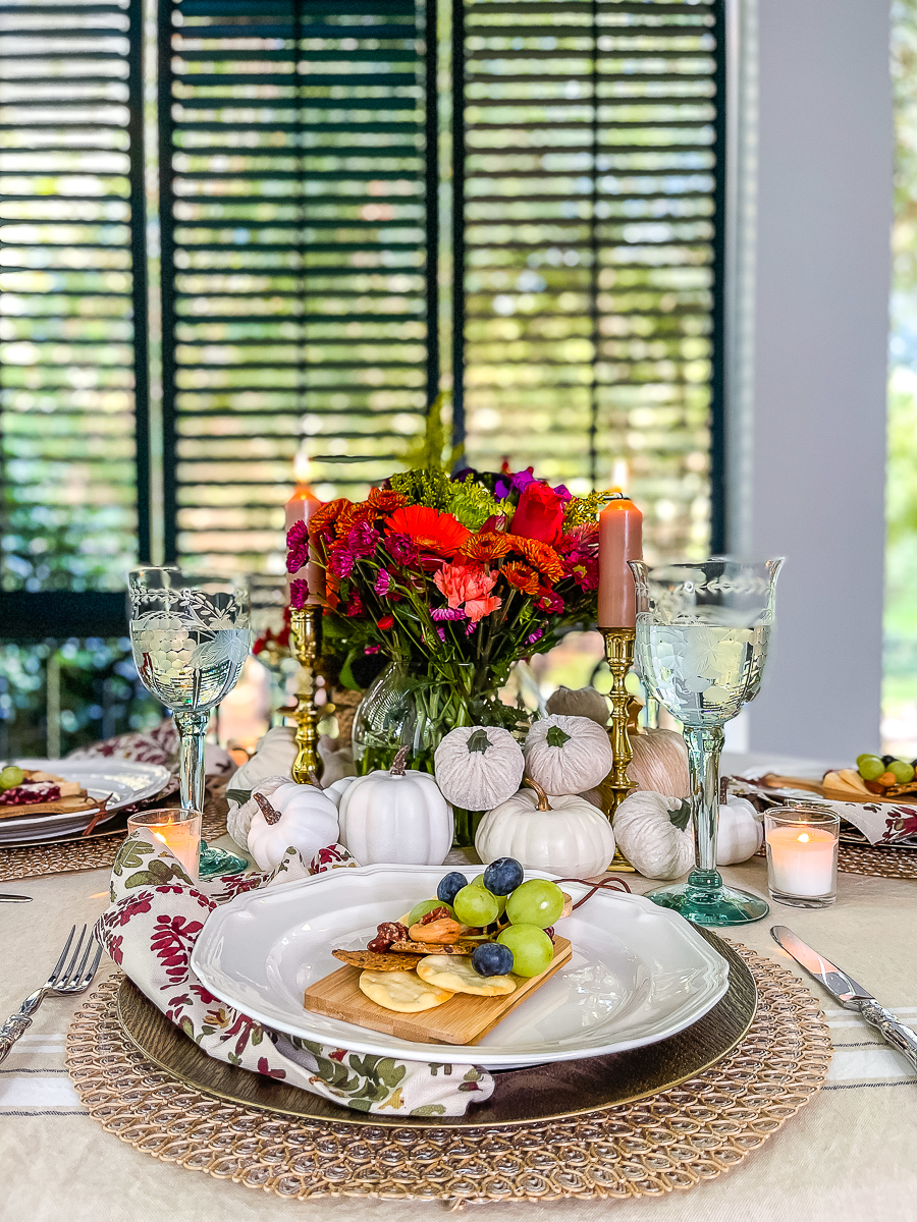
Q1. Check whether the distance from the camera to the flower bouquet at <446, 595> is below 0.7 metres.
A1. no

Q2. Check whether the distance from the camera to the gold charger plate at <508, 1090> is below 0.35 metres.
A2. no

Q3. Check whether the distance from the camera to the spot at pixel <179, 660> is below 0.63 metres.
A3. no

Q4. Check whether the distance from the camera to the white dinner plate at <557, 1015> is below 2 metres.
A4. yes

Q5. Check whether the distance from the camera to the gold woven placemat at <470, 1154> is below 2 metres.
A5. yes

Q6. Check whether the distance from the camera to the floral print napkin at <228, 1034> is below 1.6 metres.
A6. yes

